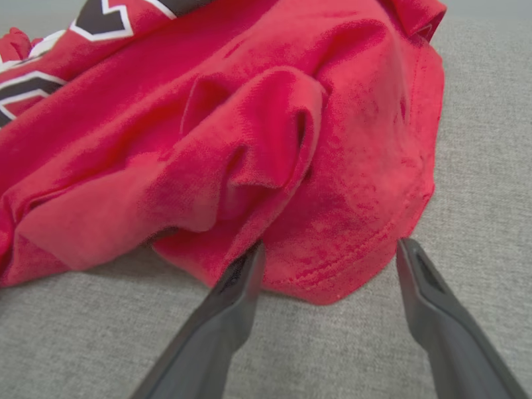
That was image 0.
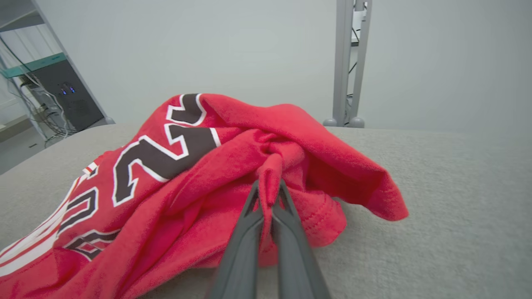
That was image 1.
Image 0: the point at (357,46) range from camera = 0.097 m
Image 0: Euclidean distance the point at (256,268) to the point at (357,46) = 0.073 m
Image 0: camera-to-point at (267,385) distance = 0.102 m
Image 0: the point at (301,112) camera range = 0.085 m
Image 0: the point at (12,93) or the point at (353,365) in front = The point at (353,365)
